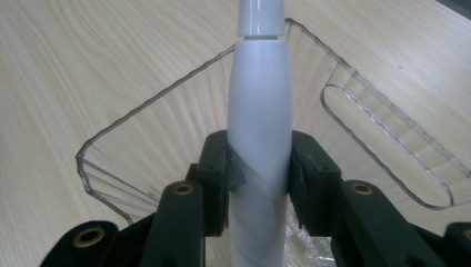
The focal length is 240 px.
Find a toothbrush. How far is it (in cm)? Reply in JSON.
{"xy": [259, 127], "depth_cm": 8.4}
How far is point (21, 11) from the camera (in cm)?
26.2
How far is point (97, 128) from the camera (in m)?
0.20
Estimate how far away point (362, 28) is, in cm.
25.5
